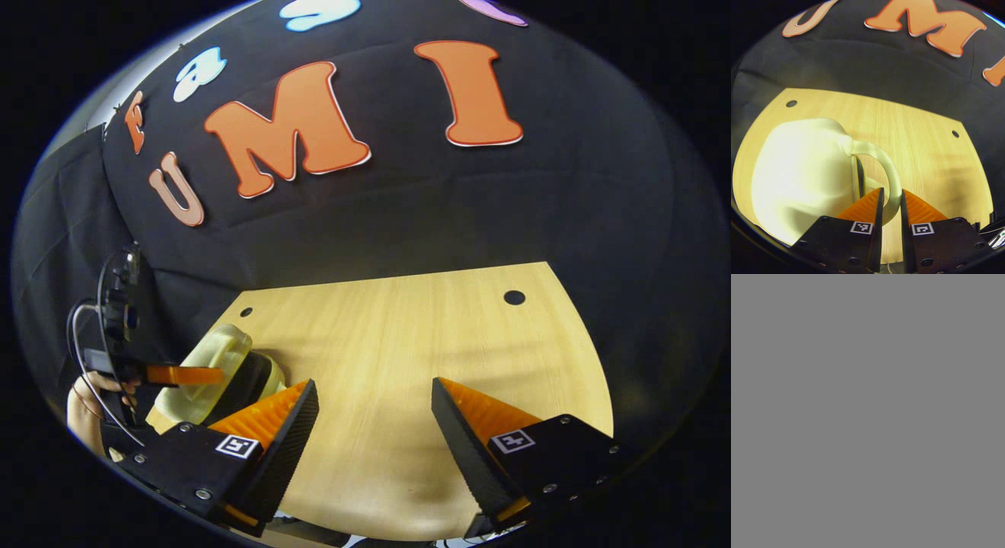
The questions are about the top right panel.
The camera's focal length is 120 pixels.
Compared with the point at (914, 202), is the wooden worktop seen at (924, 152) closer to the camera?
no

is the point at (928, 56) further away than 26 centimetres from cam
yes

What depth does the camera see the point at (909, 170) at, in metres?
0.440 metres or so.

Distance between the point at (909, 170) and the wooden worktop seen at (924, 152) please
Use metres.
Estimated: 0.135 metres.

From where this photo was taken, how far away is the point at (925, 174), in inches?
17.1 inches.

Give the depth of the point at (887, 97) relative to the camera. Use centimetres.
54.7 centimetres or so.

